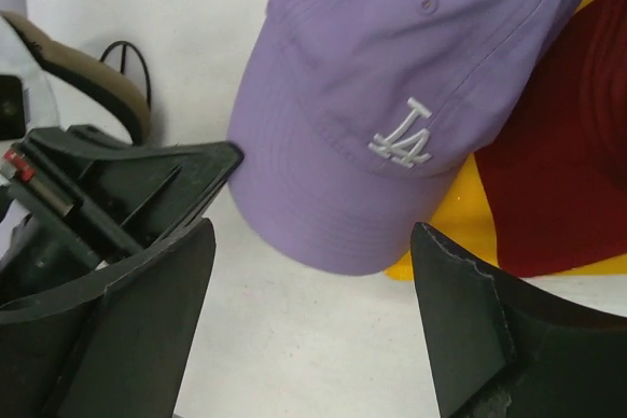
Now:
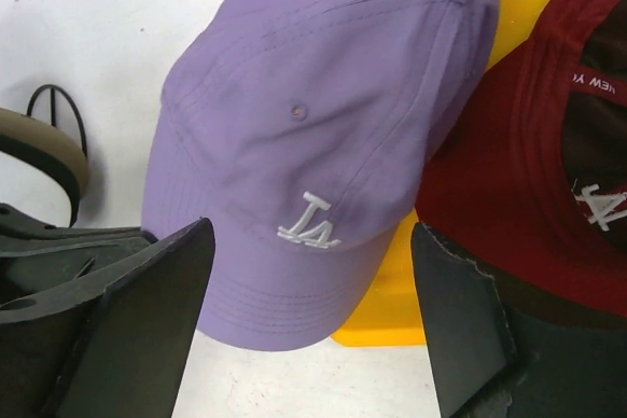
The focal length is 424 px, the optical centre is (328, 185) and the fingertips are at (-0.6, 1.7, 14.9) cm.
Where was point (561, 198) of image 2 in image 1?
out of view
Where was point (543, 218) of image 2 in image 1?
[609, 164]
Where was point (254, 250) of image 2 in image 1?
[338, 166]
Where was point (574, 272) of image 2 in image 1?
out of view
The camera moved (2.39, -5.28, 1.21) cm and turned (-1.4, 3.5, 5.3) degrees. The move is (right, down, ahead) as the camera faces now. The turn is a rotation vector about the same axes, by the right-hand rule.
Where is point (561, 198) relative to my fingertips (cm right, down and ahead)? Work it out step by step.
Same point in image 1: out of view, so can't triangulate
Depth by eye ≈ 24.2 cm
Right of the camera ≈ 13.5 cm
Down from the camera ≈ 0.8 cm
Offset = (right, down, depth) − fingertips = (13.5, 0.8, 24.2) − (-0.6, 1.7, 14.9) = (14.1, -0.9, 9.3) cm
Between the fingers? no
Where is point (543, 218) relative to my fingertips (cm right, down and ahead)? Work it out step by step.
Same point in image 1: (609, 164)
Lens distortion: small
Corrected for the turn = (609, 164) rotated by (1.4, -3.5, -5.3) degrees = (570, 131)
Parallax in y = 131 − 218 = -87 px
Pixels from centre = 131 − 185 = -54 px
Depth = (focal length × move down − pixels from centre × move ahead) ÷ parallax = (424 × (-5.28) − (-54) × 1.21) ÷ (-87) = (-2238.72 − (-65.34)) ÷ (-87) = -2173.38 ÷ (-87) = 25.0 cm
Right of the camera = (x − centre x) × depth ÷ focal length = (543 − 328) × 25.0 ÷ 424 = 12.7 cm
Down from the camera = (y − centre y) × depth ÷ focal length = (218 − 185) × 25.0 ÷ 424 = 1.9 cm
Offset = (right, down, depth) − fingertips = (12.7, 1.9, 25.0) − (-0.6, 1.7, 14.9) = (13.3, 0.2, 10.1) cm
Between the fingers? no
